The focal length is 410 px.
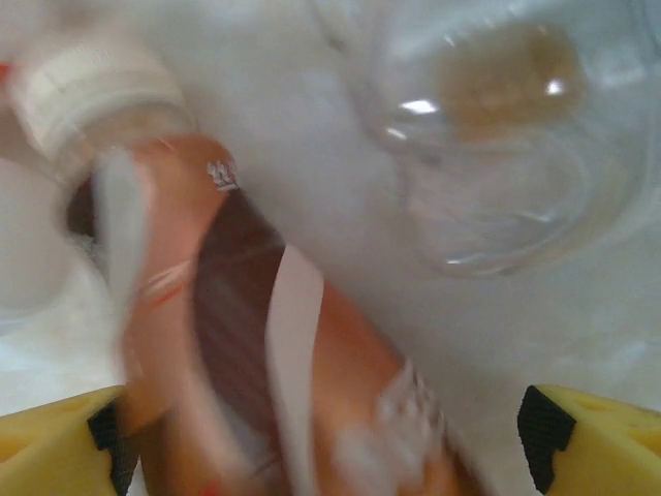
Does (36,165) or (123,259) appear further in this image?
(36,165)

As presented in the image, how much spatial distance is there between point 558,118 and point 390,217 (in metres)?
0.044

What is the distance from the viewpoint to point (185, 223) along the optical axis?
2.93 inches

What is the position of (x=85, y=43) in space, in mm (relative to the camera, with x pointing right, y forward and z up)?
(-56, 91, 47)

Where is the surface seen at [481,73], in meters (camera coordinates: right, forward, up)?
(0.035, 0.093, 0.041)

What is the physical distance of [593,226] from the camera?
0.094 metres

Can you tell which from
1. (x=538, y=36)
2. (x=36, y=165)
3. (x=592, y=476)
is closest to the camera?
(x=592, y=476)

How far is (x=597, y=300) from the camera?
3.78 inches

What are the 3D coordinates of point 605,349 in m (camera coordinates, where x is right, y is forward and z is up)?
(0.066, 0.097, -0.024)

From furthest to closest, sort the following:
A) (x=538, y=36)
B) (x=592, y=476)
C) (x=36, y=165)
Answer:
(x=36, y=165)
(x=538, y=36)
(x=592, y=476)

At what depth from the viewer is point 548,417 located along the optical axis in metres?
0.083

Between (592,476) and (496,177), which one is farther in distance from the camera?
(496,177)

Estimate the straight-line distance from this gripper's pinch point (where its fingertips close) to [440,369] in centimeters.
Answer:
3.0

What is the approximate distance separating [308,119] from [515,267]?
0.206 feet

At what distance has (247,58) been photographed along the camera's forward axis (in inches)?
4.02

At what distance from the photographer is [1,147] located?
0.118 meters

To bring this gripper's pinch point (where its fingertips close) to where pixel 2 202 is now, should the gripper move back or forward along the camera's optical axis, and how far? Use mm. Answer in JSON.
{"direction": "forward", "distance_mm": 27}

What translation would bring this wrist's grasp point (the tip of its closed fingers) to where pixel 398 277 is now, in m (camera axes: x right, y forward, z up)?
(0.016, 0.010, 0.029)

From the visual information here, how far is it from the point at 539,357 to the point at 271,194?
0.079 m

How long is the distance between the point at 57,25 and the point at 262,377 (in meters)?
0.113

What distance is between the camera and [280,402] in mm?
65

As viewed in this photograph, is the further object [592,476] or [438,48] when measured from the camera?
[438,48]

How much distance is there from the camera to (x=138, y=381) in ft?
0.228

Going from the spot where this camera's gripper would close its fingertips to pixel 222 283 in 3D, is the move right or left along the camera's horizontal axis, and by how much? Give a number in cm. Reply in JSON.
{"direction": "left", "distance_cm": 2.0}

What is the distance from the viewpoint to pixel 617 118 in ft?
0.296

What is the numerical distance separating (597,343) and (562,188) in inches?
1.52
